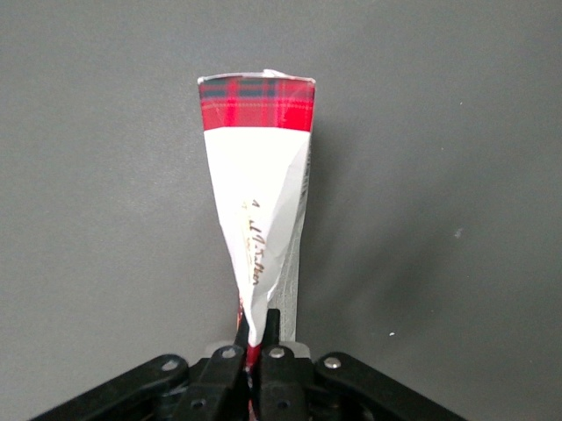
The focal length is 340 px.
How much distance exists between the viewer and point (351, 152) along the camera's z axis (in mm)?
228

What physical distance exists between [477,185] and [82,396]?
244 millimetres

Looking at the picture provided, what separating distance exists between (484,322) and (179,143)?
0.819 ft

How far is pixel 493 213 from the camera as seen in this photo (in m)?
0.235

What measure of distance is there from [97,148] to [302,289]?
6.67 inches

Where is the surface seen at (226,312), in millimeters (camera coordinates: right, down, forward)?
(-40, 69, 242)

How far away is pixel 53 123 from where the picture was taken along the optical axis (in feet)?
0.733

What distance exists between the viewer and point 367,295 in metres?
0.242

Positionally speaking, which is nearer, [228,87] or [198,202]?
[228,87]

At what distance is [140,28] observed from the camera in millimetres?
216

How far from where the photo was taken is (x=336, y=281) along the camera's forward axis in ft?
0.787

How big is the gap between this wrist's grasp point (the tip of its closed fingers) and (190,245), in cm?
9.4

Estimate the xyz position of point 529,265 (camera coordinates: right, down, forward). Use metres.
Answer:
(0.174, 0.036, 0.240)

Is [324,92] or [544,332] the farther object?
[544,332]

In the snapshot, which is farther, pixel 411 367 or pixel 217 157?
pixel 411 367

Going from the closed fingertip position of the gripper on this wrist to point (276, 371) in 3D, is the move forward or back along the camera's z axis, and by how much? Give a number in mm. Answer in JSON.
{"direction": "back", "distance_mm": 59}

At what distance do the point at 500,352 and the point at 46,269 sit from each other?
331 mm

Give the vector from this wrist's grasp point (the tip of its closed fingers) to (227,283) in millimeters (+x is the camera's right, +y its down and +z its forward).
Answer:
(-27, -4, 76)

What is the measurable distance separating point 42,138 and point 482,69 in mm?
294

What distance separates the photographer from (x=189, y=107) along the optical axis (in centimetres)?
22.3

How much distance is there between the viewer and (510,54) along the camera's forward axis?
0.221m

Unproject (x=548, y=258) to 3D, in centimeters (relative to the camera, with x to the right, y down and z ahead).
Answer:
(18.7, 3.1, 24.0)

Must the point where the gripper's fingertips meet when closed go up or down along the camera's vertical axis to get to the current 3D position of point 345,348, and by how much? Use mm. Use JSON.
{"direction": "down", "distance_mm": 45}

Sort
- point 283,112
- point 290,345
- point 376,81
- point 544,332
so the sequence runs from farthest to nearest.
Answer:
point 544,332 → point 376,81 → point 290,345 → point 283,112

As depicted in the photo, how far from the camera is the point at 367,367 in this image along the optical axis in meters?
0.106

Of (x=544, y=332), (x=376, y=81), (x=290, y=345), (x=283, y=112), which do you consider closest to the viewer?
(x=283, y=112)

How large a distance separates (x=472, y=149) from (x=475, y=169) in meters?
0.014
